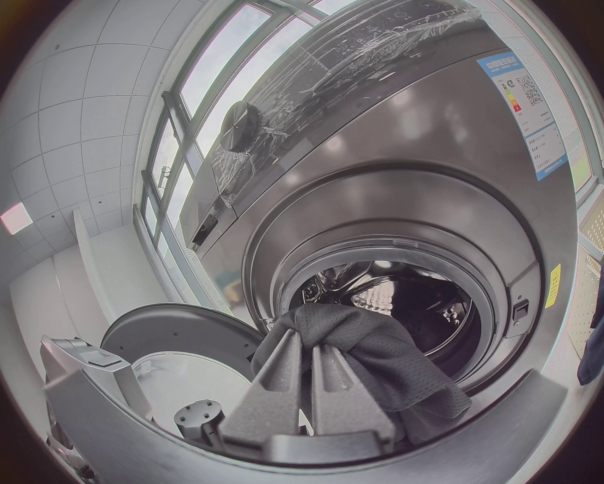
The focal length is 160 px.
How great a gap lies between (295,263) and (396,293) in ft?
1.355

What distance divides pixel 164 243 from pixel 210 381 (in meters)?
2.976

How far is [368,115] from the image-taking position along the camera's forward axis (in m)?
0.103

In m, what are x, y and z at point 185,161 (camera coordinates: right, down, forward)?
(-1.091, -0.753, 1.240)

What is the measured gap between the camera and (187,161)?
1.223m

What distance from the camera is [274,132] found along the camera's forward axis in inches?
5.46

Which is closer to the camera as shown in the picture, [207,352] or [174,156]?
[207,352]

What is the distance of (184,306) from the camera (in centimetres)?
24.3

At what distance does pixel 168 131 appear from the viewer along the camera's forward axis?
130.3cm

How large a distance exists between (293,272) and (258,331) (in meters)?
0.183

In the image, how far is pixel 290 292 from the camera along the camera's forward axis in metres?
0.224

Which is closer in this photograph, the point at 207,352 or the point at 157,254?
the point at 207,352

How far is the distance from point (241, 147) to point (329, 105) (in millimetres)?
101

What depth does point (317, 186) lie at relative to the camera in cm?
15.2

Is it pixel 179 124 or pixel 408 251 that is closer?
pixel 408 251

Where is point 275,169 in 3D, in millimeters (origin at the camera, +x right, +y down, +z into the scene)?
(-27, -74, 158)

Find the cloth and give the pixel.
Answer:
(384,360)

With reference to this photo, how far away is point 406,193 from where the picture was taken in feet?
0.393
